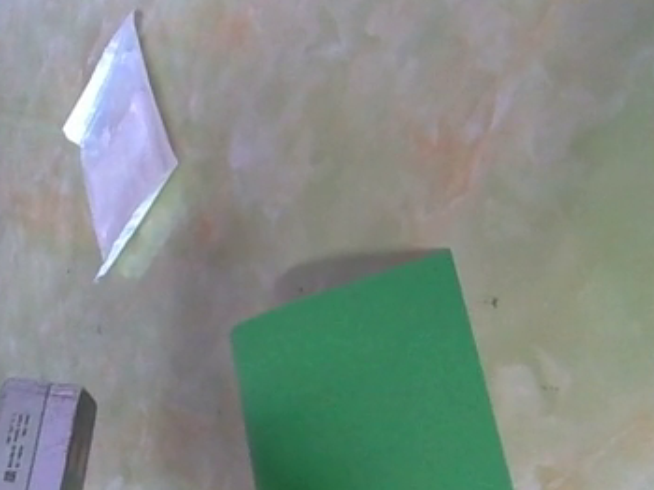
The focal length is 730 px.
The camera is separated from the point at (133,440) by 15.2 inches.
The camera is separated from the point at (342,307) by 10.0 inches.
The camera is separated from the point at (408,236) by 9.1 inches.
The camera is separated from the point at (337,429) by 10.0 inches.
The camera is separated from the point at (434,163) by 8.8 inches.
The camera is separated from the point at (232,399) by 12.2 inches.
